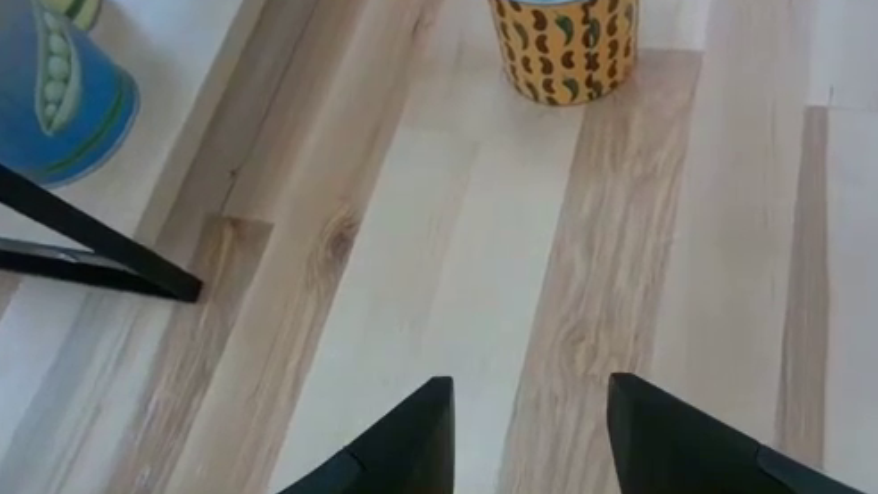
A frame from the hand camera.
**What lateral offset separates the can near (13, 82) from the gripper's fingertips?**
It's 17.7 centimetres to the left.

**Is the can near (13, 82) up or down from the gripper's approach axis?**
Move up.

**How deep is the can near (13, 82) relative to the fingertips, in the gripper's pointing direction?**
Approx. 12.3 centimetres.

